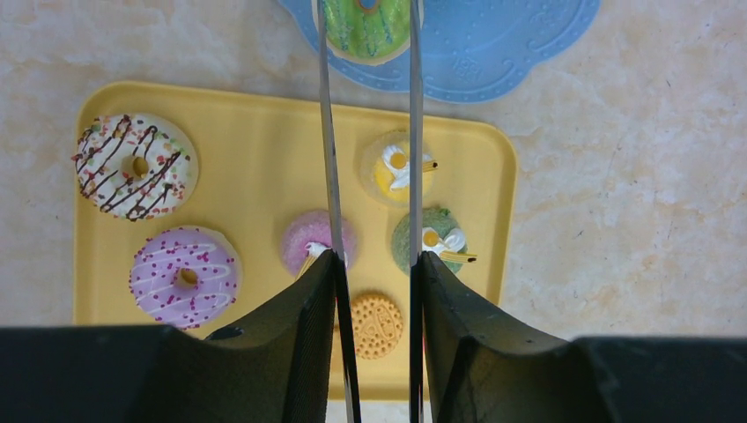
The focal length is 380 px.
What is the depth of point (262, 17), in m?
0.265
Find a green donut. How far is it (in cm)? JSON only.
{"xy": [366, 25], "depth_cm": 16.1}
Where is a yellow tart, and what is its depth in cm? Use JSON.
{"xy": [396, 167], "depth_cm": 25.4}
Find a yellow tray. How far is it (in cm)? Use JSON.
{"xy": [247, 140], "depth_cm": 27.0}
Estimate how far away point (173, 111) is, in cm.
26.1
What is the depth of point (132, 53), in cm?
25.7
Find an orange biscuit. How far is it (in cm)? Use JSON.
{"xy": [377, 325], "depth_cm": 28.5}
